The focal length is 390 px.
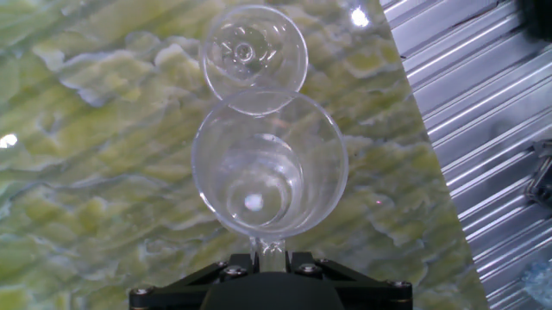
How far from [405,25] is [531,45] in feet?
0.580

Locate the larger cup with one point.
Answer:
[269, 168]

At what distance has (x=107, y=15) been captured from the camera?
359 millimetres

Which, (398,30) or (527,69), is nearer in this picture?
(398,30)

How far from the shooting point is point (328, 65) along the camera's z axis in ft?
1.382

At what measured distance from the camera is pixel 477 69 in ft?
1.571

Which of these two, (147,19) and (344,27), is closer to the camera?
(147,19)

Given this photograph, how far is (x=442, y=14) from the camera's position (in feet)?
1.435

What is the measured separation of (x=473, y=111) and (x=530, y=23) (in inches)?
4.70

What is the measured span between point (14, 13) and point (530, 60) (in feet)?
1.864

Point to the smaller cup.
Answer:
[254,52]

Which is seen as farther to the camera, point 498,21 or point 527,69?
point 527,69

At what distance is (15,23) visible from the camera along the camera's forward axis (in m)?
0.349

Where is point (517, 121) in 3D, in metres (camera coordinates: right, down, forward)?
(0.321, -0.040, 0.525)

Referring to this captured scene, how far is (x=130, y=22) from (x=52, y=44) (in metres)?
0.072

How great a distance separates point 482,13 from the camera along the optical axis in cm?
44.8

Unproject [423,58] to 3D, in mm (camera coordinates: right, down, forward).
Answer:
(169, -109, 455)

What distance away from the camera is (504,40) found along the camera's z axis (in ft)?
1.542

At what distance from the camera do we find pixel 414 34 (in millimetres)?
440
